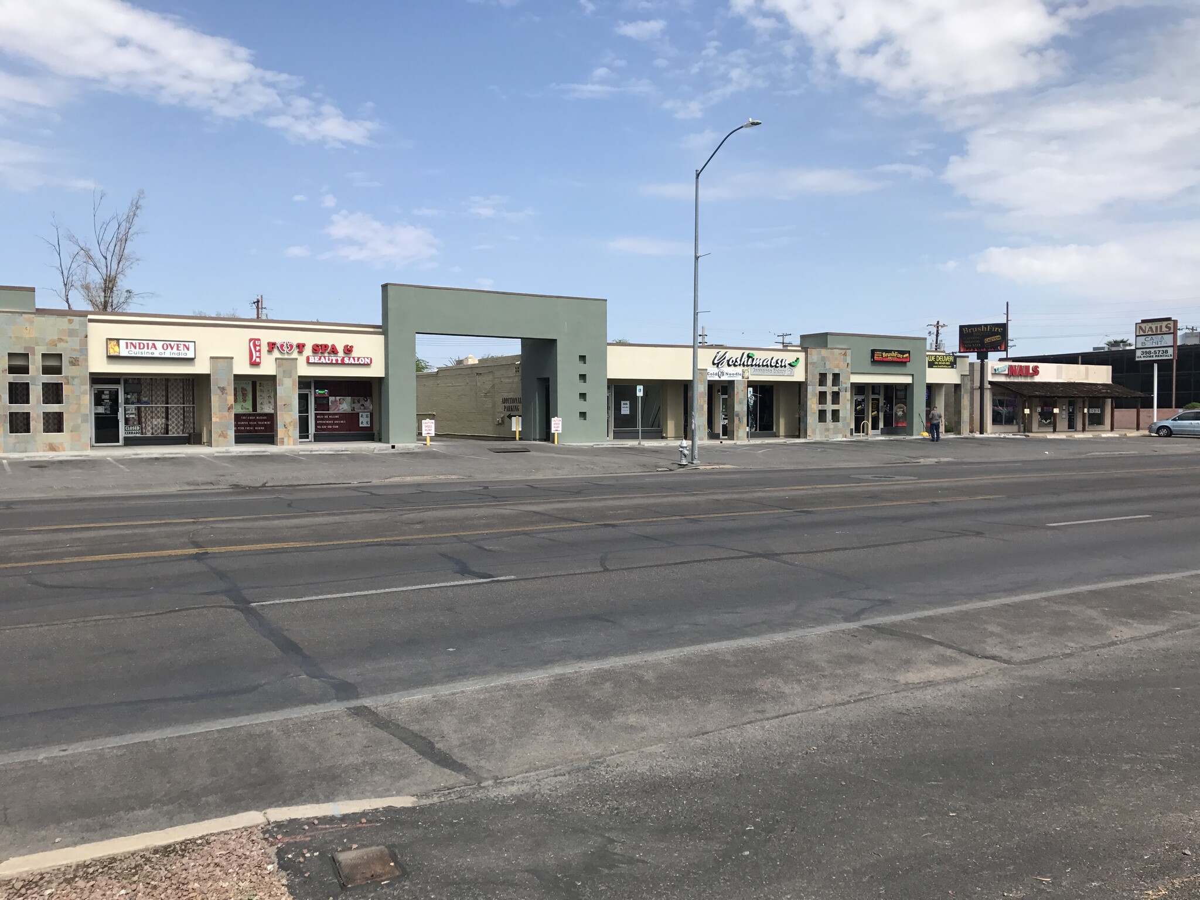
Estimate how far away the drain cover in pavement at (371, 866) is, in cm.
404.7
